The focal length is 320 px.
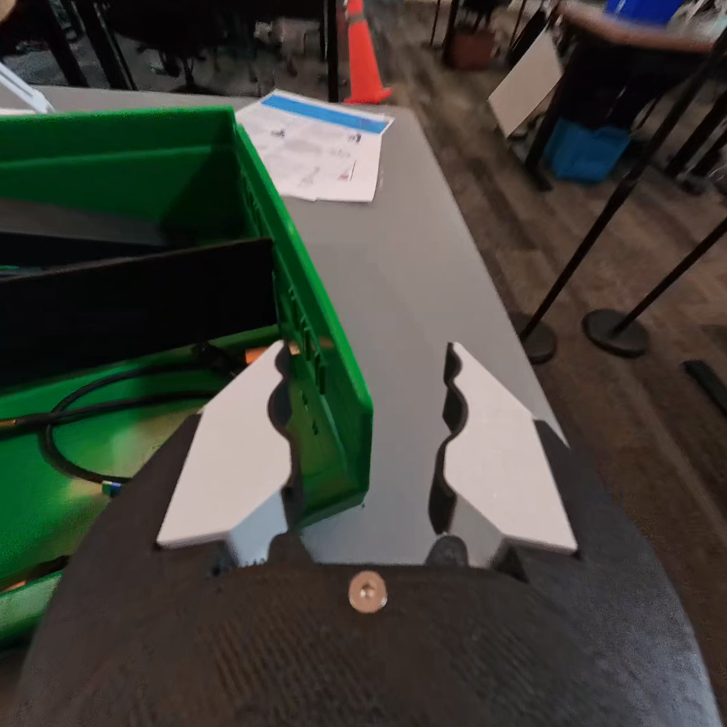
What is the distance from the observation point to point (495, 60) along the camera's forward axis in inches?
145.36

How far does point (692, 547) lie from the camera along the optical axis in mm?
843

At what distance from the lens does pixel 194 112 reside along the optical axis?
0.804 ft

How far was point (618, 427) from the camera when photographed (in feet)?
3.430

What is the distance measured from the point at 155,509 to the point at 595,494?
92 millimetres

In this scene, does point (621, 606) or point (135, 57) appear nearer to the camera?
point (621, 606)

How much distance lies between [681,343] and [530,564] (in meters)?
1.759

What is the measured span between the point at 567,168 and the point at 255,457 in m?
2.588

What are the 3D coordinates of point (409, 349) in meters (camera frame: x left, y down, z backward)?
(-0.037, -0.011, -0.256)

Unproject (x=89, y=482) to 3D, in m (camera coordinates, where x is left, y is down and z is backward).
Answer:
(0.154, 0.067, -0.183)

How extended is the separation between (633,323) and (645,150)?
777 millimetres

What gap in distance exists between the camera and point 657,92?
1.708 meters

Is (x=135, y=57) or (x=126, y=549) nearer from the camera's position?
(x=126, y=549)

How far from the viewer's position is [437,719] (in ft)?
0.123

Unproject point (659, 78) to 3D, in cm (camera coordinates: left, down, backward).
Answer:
(-151.6, -145.7, -165.0)

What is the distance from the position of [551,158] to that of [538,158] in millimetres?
152

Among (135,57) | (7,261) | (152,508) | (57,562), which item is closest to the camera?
(152,508)

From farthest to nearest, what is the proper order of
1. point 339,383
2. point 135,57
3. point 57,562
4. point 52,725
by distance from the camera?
point 135,57
point 57,562
point 339,383
point 52,725

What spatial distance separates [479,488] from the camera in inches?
2.72

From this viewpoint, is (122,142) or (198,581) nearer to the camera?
(198,581)

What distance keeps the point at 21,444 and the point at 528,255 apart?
1787 mm

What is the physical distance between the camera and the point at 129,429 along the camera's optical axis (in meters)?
0.203

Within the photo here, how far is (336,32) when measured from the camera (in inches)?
59.60
